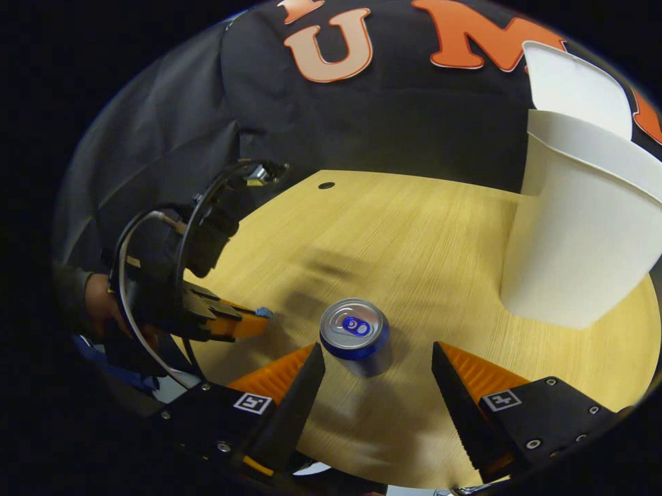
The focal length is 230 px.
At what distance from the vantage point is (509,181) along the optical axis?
393 millimetres

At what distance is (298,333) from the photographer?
0.906 ft

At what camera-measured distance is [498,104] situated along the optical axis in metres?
0.261

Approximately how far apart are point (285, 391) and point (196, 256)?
0.520 feet

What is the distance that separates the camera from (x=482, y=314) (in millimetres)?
223

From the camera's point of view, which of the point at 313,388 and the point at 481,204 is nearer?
the point at 313,388

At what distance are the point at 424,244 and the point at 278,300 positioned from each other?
0.852 ft

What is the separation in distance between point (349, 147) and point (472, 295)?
57.7 centimetres

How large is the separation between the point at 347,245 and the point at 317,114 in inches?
19.15

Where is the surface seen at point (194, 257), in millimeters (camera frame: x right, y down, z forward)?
(-132, 9, 183)

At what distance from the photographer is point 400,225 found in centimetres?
40.9

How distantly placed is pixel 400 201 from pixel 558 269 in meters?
0.380

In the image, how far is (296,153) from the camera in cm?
67.4

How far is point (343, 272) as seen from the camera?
34.6 centimetres

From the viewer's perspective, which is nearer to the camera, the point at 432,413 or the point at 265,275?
the point at 432,413

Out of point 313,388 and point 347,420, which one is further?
point 347,420

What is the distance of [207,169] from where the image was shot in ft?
2.391

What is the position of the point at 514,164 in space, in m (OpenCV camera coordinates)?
(0.412, -0.234, 0.349)

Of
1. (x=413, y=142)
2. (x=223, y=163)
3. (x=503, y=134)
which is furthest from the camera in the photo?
(x=223, y=163)

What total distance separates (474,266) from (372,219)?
0.763ft

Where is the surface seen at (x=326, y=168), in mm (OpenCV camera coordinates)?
(-25, -315, 737)

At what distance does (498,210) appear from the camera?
37.3cm

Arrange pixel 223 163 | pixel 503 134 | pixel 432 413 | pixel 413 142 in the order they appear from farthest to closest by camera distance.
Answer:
pixel 223 163 → pixel 413 142 → pixel 503 134 → pixel 432 413
